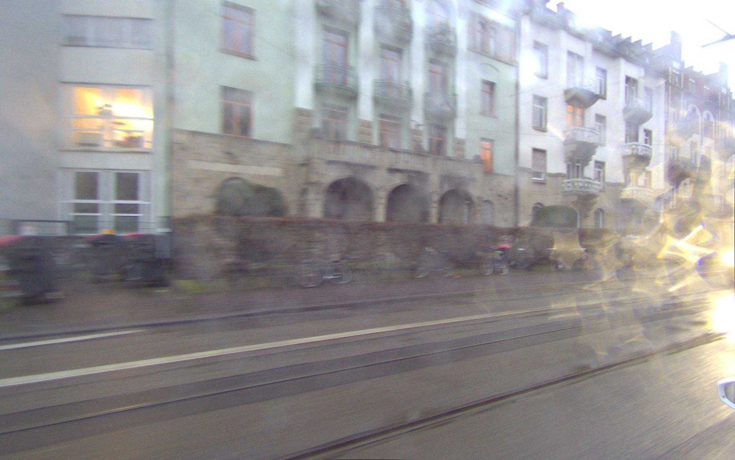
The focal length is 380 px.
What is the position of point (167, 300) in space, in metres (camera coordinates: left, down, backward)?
(4.47, 1.44, -8.33)

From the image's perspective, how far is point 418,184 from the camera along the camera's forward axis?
18163 millimetres

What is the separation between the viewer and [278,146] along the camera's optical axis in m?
16.7

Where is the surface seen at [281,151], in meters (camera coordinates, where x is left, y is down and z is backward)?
(3.96, -3.49, -16.78)

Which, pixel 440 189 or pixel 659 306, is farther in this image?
pixel 440 189

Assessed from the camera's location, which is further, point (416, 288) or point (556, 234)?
point (556, 234)

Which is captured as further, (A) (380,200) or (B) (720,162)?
(B) (720,162)

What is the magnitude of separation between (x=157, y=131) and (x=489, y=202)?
18.3 meters

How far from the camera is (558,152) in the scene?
26.5 m

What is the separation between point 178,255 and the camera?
31.3ft

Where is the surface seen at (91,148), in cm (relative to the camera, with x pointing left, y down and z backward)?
(1254, -362, -1694)

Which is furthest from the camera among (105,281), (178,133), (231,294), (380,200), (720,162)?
(720,162)

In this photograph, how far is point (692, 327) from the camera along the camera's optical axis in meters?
6.41

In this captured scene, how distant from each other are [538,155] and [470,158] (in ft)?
30.6

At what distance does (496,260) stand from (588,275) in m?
3.44

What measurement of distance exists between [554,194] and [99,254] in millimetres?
26166

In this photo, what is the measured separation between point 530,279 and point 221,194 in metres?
10.4

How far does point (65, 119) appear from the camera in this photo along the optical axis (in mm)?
17185

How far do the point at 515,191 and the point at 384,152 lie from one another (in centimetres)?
1155

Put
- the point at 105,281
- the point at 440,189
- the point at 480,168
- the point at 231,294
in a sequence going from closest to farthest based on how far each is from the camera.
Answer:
the point at 231,294 < the point at 105,281 < the point at 440,189 < the point at 480,168

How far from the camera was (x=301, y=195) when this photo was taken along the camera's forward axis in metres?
16.8

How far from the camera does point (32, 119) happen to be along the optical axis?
608 inches

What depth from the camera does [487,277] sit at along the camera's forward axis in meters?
13.1
